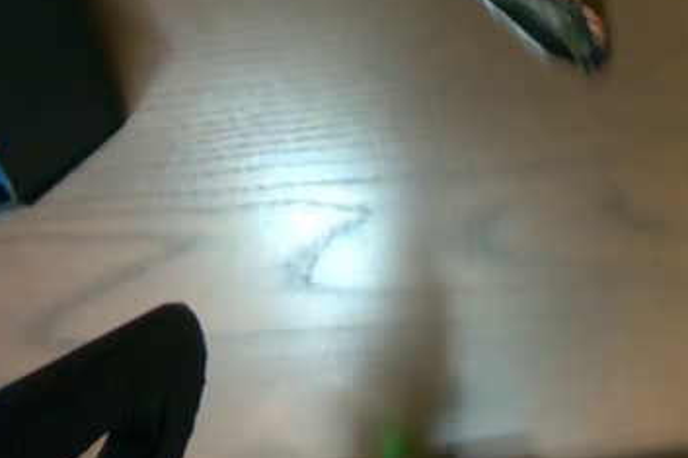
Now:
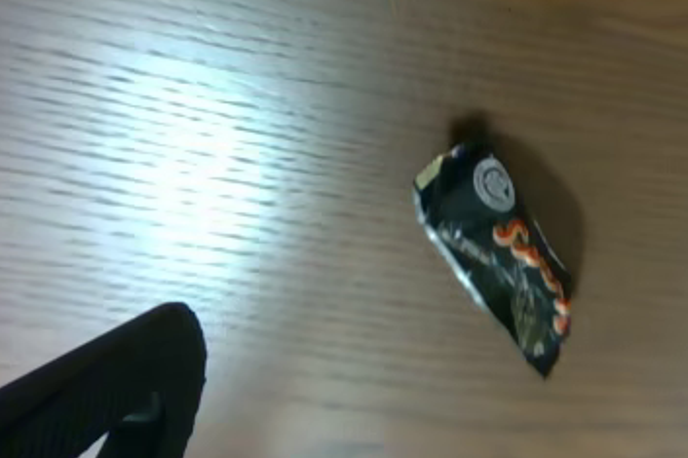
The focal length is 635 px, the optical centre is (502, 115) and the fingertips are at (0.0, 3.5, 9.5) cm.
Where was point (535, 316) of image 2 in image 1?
[574, 27]
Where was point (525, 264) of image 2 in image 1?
out of view
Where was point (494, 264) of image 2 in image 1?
out of view
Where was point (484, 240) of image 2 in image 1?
out of view
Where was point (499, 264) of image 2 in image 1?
out of view
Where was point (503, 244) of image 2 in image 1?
out of view
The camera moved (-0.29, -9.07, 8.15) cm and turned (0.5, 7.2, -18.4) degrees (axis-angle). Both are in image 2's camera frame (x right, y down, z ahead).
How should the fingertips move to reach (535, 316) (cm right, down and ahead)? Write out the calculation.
In image 1: (574, 27)
Lens distortion: small
With the camera's turn undone = (574, 27) rotated by (-0.5, -7.2, 18.4) degrees = (518, 48)
Shift in y = 48 - 316 = -268 px
Pixels from centre = 48 - 115 = -67 px
Depth = (focal length · move down - pixels from centre · move ahead) / shift = (635 · (-9.07) - (-67) · 8.15) / (-268) = (-5759.45 - (-546.05)) / (-268) = -5213.4 / (-268) = 19.5 cm
Right of the camera = (x - centre x) · depth / focal length = (535 - 502) · 19.5 / 635 = 1.0 cm
Down from the camera = (y - centre y) · depth / focal length = (316 - 115) · 19.5 / 635 = 6.2 cm
From the fingertips = (right, down, depth) - fingertips = (1.0, 6.2, 19.5) - (0.0, 3.5, 9.5) = (1.0, 2.7, 10.0) cm
Between the fingers? no
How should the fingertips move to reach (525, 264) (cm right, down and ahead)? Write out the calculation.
In image 1: out of view, so can't triangulate
Depth by eye ≈ 18.6 cm
Right of the camera = (x - centre x) · depth / focal length = (525 - 502) · 18.6 / 635 = 0.7 cm
Down from the camera = (y - centre y) · depth / focal length = (264 - 115) · 18.6 / 635 = 4.4 cm
From the fingertips = (right, down, depth) - fingertips = (0.7, 4.4, 18.6) - (0.0, 3.5, 9.5) = (0.7, 0.9, 9.1) cm
Between the fingers? no
